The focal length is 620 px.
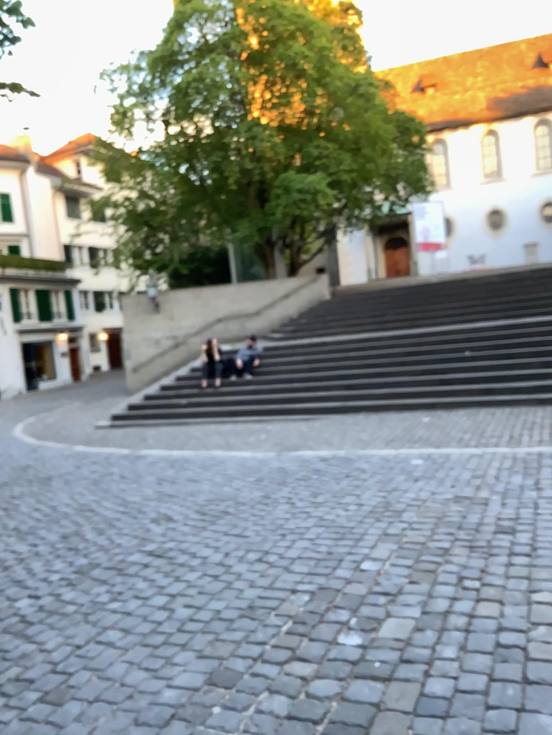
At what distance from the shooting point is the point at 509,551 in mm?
3686

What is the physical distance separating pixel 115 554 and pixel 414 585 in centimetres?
217

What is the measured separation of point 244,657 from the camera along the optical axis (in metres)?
2.76

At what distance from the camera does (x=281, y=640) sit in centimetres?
289

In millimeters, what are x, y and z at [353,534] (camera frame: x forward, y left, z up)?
(4301, -547, -1212)

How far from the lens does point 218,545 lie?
4.35 m

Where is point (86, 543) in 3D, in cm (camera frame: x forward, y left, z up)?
(474, 144, -140)

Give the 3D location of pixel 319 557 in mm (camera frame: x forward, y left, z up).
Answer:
(3914, -280, -1248)

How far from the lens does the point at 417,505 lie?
4820 millimetres

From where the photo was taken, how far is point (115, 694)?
8.46 ft

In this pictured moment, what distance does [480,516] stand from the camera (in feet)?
14.4

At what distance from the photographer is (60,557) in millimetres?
4477

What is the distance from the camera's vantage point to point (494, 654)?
8.43 ft

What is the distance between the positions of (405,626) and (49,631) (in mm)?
1838
